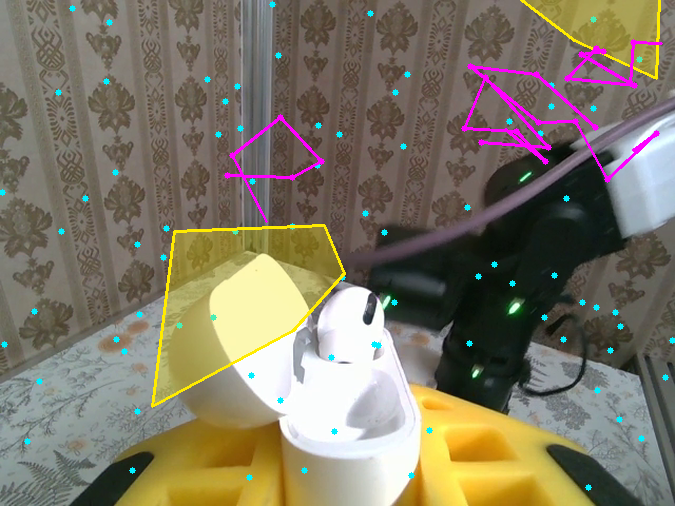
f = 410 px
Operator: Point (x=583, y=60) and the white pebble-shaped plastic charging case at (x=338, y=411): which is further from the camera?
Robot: I think point (x=583, y=60).
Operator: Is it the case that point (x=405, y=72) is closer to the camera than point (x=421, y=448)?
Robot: no
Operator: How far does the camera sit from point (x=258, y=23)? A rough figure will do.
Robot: Roughly 28 in from the viewpoint.
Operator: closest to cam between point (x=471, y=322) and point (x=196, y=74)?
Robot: Point (x=471, y=322), I think.
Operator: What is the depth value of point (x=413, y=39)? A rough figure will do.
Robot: 25 in.
